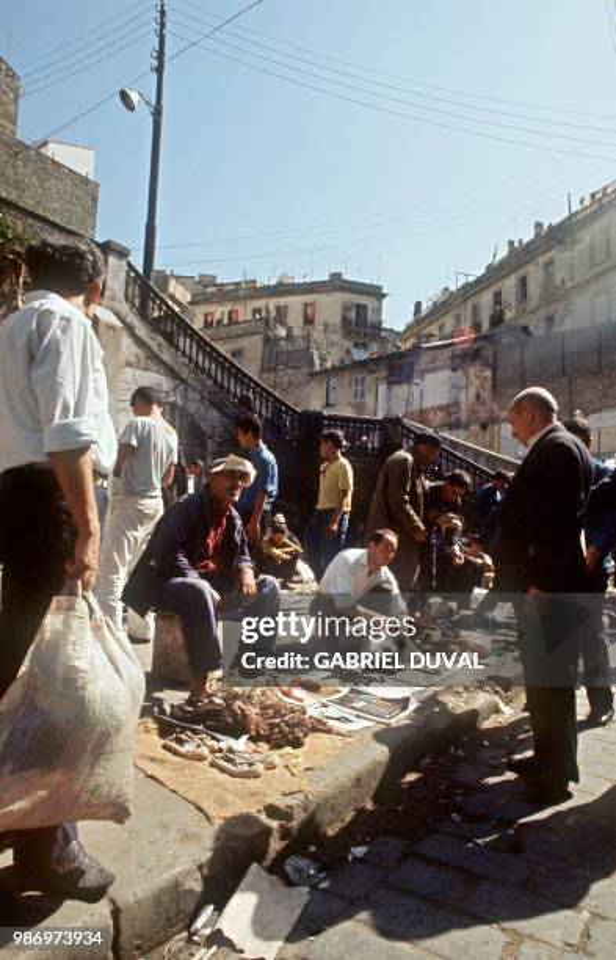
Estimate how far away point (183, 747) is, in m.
3.37
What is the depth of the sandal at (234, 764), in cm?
321.7
